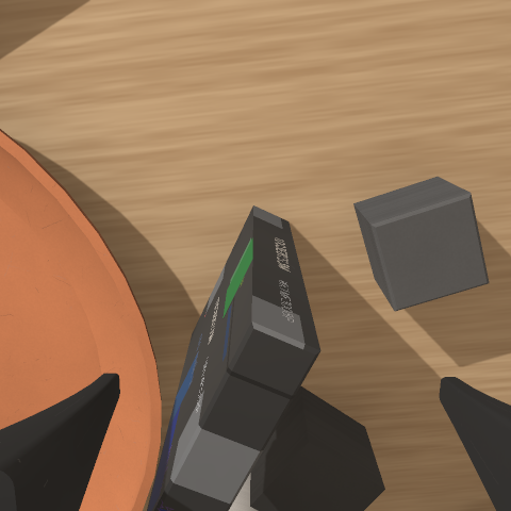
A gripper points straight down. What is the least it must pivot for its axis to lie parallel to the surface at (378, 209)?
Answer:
0°.
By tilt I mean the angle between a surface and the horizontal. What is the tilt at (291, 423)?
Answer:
90°.
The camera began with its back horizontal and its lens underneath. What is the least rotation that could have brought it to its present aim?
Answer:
19°.
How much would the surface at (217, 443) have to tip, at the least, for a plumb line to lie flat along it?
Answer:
90°.
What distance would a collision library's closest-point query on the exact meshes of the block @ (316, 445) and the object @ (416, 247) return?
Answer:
54 mm.
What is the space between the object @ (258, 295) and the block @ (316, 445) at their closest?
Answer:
35 mm.
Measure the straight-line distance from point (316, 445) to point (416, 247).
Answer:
77 mm.
